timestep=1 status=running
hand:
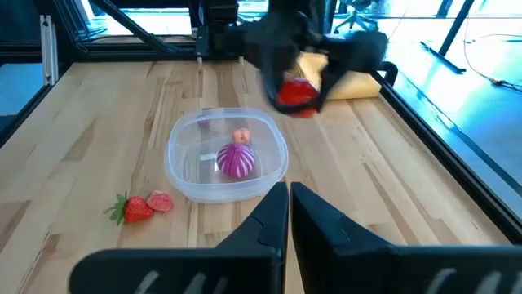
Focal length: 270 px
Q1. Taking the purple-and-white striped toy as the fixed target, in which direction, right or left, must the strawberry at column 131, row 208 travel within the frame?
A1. right

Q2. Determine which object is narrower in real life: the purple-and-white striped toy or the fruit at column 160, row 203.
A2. fruit

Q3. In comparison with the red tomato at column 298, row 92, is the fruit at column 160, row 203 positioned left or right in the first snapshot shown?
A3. left

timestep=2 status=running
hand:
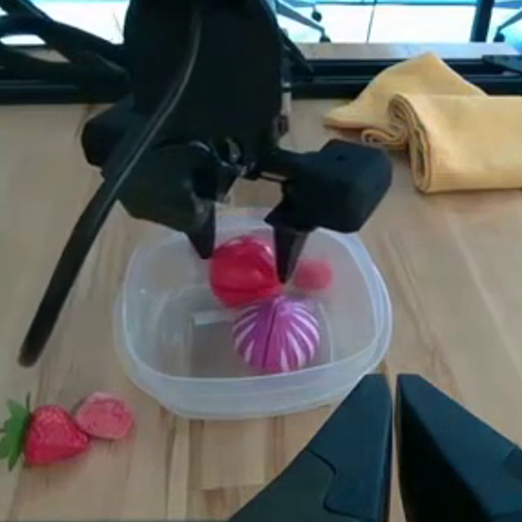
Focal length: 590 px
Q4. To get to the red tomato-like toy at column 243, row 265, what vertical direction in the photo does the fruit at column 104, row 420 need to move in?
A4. up

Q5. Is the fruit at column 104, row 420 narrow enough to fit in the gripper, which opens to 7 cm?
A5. yes

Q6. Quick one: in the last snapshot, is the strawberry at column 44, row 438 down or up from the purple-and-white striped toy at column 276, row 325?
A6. down

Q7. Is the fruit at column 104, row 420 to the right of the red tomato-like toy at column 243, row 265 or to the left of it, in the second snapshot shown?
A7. left

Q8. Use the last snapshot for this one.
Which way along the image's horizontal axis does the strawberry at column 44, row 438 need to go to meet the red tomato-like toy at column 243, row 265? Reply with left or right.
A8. right

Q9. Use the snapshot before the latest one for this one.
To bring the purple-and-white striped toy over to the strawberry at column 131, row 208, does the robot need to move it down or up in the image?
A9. down

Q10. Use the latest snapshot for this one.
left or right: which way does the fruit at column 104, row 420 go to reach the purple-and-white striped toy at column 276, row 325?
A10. right

